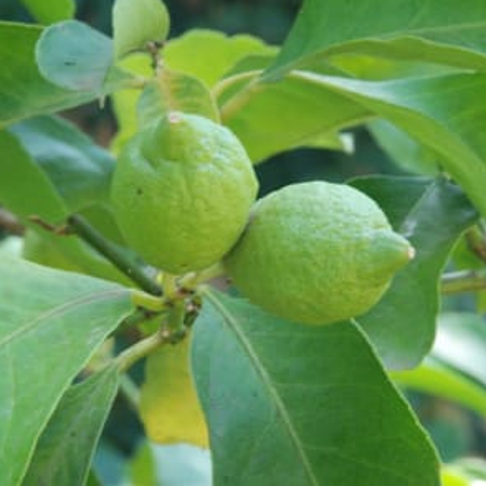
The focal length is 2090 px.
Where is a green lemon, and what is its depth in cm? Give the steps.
Pixel: (316, 253)
Opposite edges: (225, 262), (409, 245)
Span in pixels = sqrt((409 - 225)^2 + (262 - 245)^2) = 185 px
Real span ≈ 4.3 cm
Depth = focal length * real span / span in pixels = 2090 * 4.3 / 185 = 48.6 cm
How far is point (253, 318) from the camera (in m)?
0.53
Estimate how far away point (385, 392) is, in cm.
50.8
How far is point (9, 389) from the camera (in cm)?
47.5
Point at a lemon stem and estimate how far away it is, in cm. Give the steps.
Pixel: (113, 253)
Opposite edges: (70, 217), (161, 295)
Span in pixels = sqrt((161 - 70)^2 + (295 - 217)^2) = 120 px
Real span ≈ 3.4 cm
Depth = focal length * real span / span in pixels = 2090 * 3.4 / 120 = 59.2 cm
